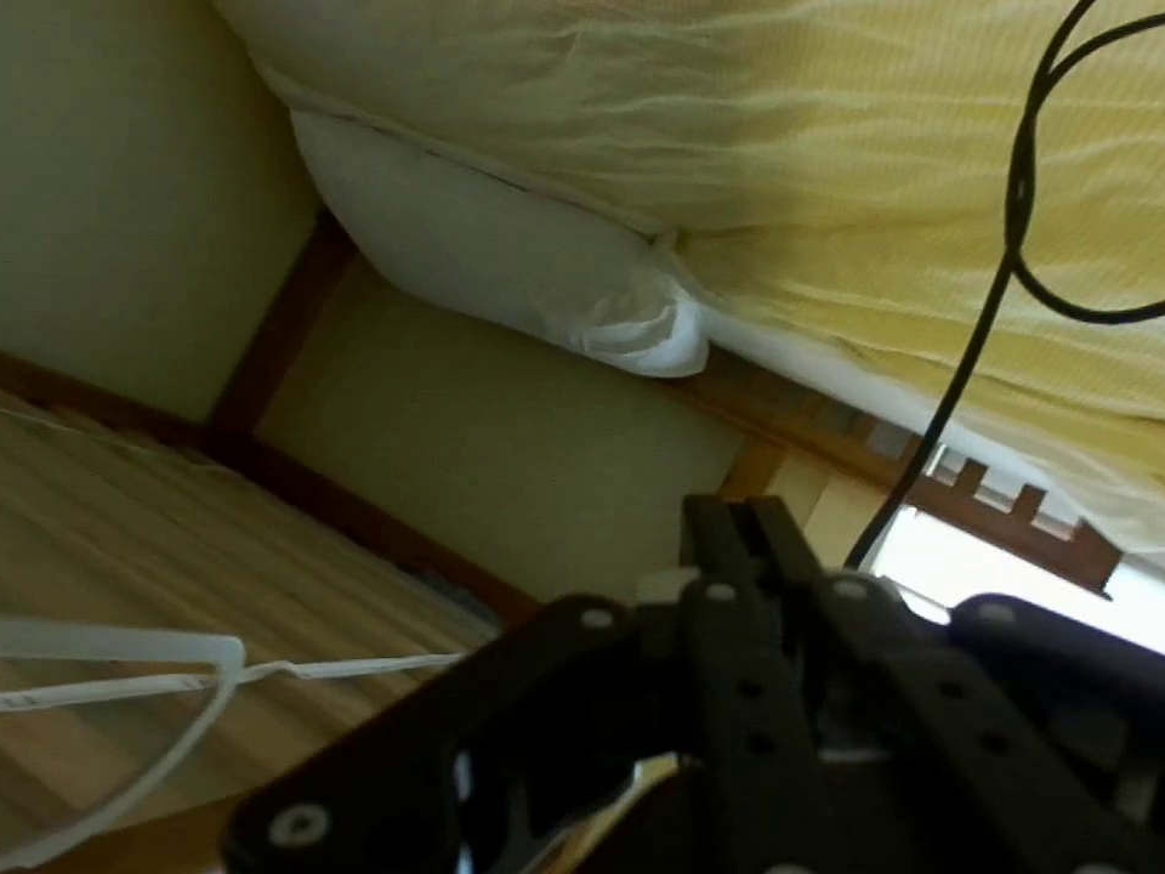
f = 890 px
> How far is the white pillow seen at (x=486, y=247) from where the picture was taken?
127.9 cm.
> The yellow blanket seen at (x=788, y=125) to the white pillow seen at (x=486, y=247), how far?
58.8 cm.
